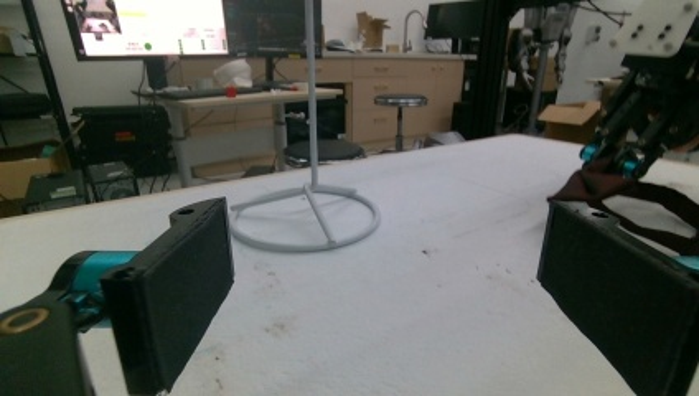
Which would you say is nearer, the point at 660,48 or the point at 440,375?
the point at 440,375

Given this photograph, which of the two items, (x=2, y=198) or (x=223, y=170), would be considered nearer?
(x=2, y=198)

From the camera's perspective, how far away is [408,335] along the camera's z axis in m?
0.191

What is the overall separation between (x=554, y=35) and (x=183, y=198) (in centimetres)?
374.1

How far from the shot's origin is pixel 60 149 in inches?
82.60

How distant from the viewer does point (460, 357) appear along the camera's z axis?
0.177 meters

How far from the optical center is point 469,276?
0.243m

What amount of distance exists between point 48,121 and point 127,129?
21.30 inches

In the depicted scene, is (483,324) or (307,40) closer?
(483,324)

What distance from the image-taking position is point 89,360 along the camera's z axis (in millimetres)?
174

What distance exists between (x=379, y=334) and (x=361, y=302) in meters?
0.028

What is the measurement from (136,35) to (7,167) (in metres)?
1.044

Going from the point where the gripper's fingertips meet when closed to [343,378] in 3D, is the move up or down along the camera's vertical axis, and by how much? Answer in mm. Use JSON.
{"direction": "down", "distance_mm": 76}

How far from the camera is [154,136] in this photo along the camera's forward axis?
244.7 centimetres

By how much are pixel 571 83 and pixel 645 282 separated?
4.979 meters

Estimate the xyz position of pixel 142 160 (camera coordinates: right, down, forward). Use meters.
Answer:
(-1.439, -0.258, 2.473)

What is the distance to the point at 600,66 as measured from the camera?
13.856ft

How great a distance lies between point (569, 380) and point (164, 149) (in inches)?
108.76

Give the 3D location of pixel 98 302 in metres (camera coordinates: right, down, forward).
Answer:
(-0.048, 0.020, 0.068)

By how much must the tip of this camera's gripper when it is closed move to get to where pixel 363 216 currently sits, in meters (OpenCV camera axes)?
(0.003, 0.010, 0.220)

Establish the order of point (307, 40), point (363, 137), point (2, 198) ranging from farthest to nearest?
1. point (363, 137)
2. point (2, 198)
3. point (307, 40)

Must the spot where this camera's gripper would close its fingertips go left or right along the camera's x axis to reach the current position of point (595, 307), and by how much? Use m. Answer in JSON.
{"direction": "right", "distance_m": 0.044}

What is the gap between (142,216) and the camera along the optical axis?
0.335 m

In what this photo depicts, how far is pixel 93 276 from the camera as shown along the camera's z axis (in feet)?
0.229

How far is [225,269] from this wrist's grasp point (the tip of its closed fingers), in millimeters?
48

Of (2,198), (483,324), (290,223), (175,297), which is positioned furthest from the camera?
(2,198)

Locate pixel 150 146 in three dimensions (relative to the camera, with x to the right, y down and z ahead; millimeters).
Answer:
(-1376, -359, 2463)
